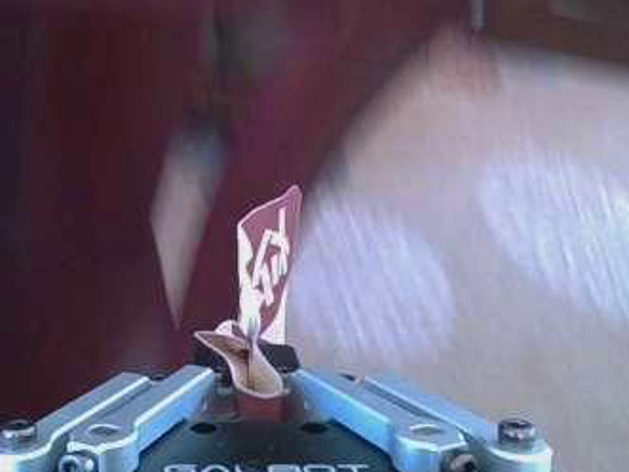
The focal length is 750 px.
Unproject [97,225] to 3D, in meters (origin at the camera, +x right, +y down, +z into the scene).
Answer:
(-0.275, -0.013, 0.921)

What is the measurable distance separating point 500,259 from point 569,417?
31.0 cm

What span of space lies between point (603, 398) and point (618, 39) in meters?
1.164

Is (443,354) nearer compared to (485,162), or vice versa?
(443,354)

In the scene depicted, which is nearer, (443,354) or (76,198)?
(76,198)

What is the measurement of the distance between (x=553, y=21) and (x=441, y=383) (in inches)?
48.34

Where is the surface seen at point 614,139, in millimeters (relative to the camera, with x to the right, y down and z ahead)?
(689, -227, 1829)

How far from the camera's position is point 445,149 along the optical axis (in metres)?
1.579

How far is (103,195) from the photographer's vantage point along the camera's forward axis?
883 mm

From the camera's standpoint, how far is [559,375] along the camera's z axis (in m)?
1.212

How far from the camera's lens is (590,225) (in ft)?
5.046

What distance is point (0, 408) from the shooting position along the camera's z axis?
782mm

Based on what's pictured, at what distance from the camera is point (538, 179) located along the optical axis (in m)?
1.600

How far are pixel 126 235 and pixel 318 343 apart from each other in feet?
1.077

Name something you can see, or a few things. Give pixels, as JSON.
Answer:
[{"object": "brown-and-white wrapper", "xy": [265, 267]}]

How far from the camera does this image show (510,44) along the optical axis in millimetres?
1997

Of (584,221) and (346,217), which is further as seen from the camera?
(584,221)

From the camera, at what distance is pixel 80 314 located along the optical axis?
896 millimetres
